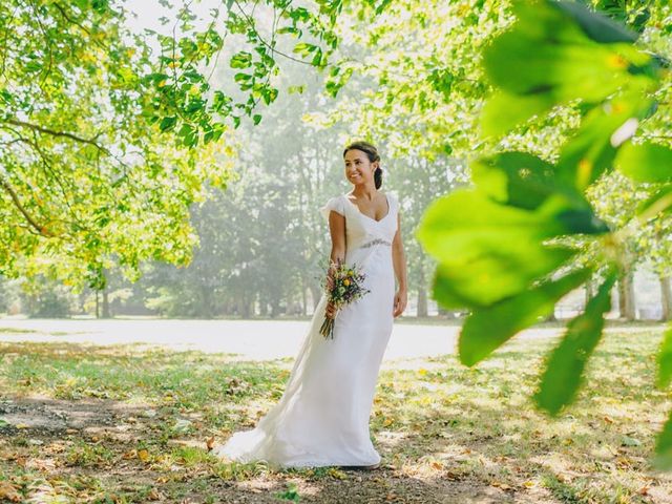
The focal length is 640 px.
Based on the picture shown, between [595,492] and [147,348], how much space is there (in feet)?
46.9

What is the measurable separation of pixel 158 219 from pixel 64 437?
696cm

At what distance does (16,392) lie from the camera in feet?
24.7

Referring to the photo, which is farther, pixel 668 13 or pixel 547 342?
pixel 668 13

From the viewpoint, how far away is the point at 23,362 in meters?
11.1

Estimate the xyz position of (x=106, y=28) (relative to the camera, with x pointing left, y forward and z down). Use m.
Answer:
(3.36, 9.35, -3.26)

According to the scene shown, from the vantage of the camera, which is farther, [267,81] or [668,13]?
[668,13]

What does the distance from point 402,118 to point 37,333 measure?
18.0m

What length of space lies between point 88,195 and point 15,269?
334 cm

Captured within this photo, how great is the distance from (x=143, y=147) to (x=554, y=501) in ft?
27.0

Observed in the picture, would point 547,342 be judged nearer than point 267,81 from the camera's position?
Yes

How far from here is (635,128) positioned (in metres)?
0.31

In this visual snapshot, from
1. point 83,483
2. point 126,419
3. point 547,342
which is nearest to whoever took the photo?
point 547,342

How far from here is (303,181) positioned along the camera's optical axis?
49.0 m

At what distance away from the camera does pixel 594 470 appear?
439cm

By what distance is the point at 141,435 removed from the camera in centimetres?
542

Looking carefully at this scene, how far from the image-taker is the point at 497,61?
0.81 feet

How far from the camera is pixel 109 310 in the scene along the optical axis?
56.7 meters

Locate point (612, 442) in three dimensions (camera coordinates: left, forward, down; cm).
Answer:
(-224, 517, 154)

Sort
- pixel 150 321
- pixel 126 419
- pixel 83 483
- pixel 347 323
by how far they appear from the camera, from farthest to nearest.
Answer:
pixel 150 321 → pixel 126 419 → pixel 347 323 → pixel 83 483

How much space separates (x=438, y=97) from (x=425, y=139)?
63 centimetres

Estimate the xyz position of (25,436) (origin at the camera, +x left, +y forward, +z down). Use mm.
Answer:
(2491, 5133, 1479)

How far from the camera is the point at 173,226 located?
1152cm
